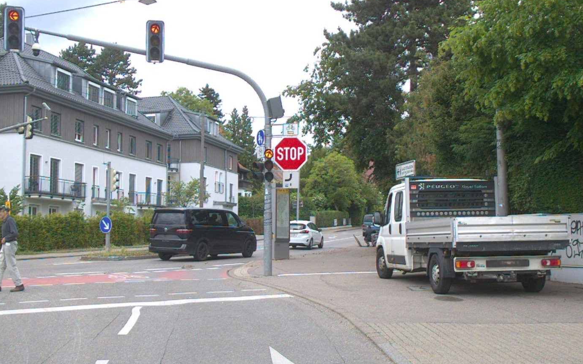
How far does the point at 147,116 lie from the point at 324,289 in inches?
1984

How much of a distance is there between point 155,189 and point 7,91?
61.9 feet

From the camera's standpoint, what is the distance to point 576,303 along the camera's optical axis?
10848 millimetres

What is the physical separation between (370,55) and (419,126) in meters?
5.06

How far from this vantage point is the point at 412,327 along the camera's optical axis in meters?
8.64

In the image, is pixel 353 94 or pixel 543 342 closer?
pixel 543 342

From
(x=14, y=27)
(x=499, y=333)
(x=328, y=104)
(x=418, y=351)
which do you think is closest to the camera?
(x=418, y=351)

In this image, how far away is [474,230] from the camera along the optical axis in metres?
11.7

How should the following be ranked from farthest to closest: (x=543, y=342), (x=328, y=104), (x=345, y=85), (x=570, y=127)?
(x=328, y=104)
(x=345, y=85)
(x=570, y=127)
(x=543, y=342)

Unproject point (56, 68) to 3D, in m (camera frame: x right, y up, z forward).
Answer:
(-16.48, 7.59, 47.55)

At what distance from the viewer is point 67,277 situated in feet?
55.5

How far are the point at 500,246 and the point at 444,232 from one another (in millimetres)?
1052

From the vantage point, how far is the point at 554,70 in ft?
43.8

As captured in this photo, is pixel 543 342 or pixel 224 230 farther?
pixel 224 230

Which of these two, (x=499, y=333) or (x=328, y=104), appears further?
(x=328, y=104)

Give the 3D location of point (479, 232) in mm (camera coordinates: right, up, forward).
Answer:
(3198, -828, 11695)

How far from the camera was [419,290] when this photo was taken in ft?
42.6

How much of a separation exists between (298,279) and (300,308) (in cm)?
522

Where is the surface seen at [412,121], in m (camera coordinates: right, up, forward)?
(4.24, 2.04, 24.12)

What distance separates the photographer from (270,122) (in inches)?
713

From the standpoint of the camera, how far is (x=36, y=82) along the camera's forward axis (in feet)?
146

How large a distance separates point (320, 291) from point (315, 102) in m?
17.1

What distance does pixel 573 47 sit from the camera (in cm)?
1250
